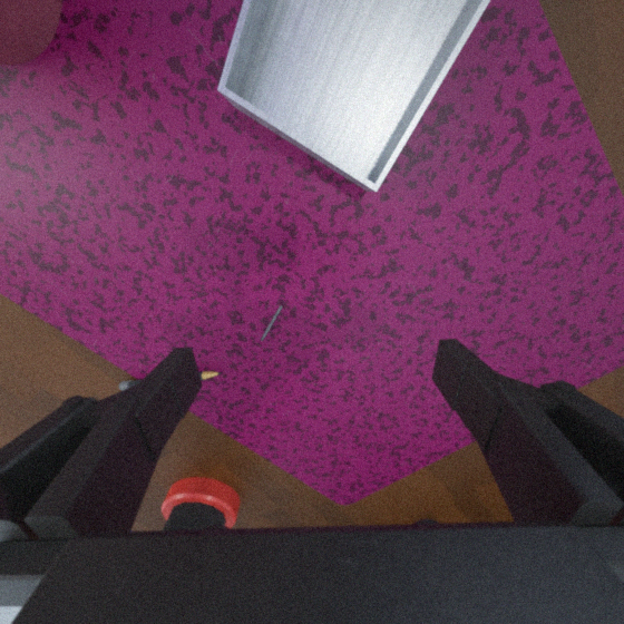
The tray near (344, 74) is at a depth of 5 in.
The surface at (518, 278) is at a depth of 8 in.
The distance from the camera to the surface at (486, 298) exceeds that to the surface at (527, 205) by 1 in.
